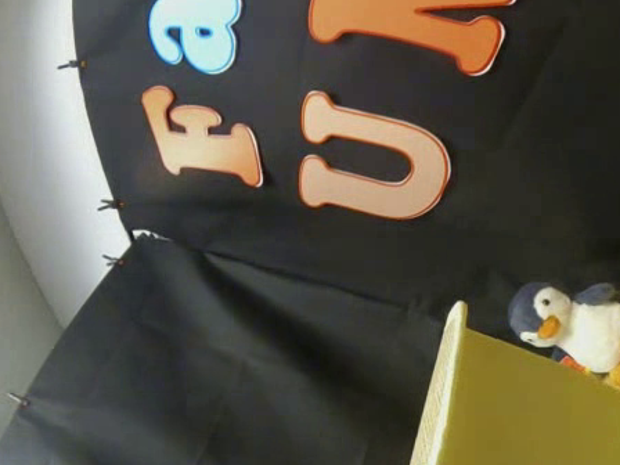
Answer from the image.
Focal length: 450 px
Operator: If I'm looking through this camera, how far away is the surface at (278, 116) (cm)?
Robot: 90.5 cm.
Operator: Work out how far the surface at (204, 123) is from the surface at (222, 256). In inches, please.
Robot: 19.8 in.
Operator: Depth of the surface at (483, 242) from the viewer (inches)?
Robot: 35.6 in.
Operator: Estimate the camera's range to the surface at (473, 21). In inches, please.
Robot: 23.4 in.
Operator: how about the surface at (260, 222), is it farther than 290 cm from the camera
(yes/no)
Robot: No.
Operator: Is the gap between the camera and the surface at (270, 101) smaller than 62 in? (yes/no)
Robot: Yes.
